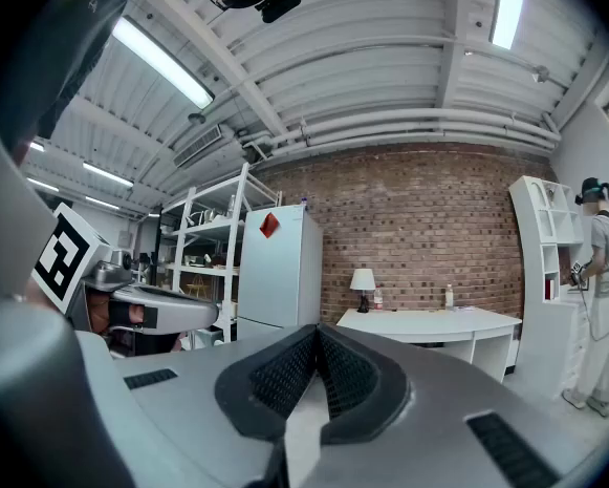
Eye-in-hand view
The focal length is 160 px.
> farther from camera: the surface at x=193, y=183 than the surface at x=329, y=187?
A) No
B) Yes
B)
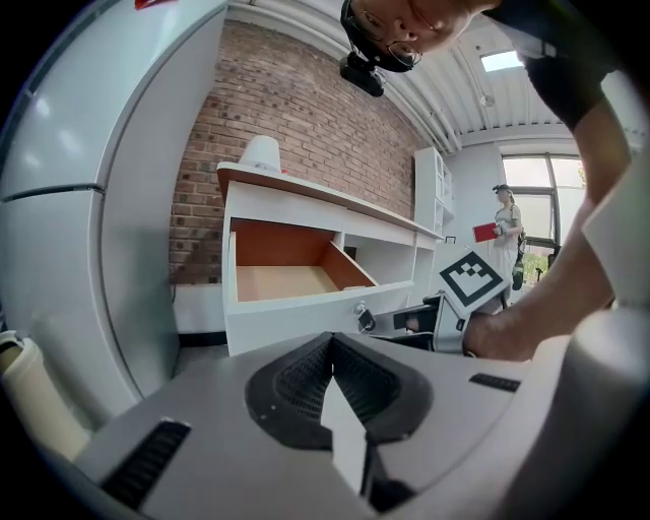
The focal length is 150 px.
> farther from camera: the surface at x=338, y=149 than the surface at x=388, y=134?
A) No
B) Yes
A)
